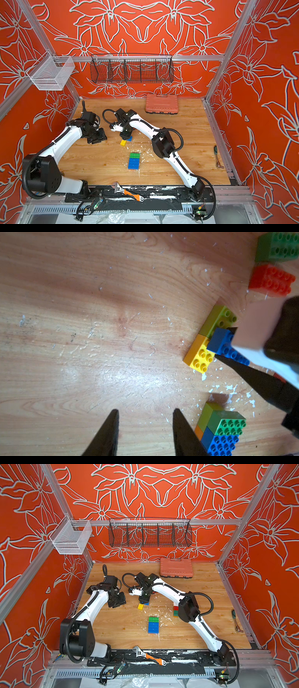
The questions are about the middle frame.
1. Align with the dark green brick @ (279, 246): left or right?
Right.
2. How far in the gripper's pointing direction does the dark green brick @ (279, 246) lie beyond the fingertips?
15.9 centimeters.
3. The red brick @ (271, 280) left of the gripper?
Nope.
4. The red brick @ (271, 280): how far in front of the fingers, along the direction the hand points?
15.1 centimeters.
